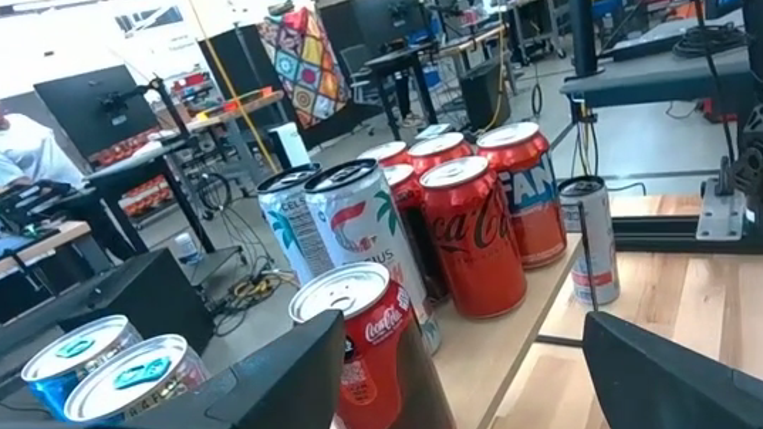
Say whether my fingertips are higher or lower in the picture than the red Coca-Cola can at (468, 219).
lower

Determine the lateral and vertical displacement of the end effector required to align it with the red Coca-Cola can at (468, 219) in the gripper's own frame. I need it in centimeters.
2.2 centimeters to the right; 3.9 centimeters down

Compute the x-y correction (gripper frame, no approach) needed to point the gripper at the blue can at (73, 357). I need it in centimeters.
19.2 centimeters to the left; 7.7 centimeters down

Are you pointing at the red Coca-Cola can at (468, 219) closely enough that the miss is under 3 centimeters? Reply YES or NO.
NO

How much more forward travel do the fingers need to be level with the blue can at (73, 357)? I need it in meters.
0.106 meters

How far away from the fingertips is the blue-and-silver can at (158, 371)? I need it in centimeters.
15.7 centimeters

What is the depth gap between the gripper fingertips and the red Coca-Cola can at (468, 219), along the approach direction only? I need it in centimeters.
22.9 centimeters

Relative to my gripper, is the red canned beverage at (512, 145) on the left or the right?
right

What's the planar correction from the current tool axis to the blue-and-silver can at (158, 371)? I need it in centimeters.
12.5 centimeters to the left; 6.2 centimeters down

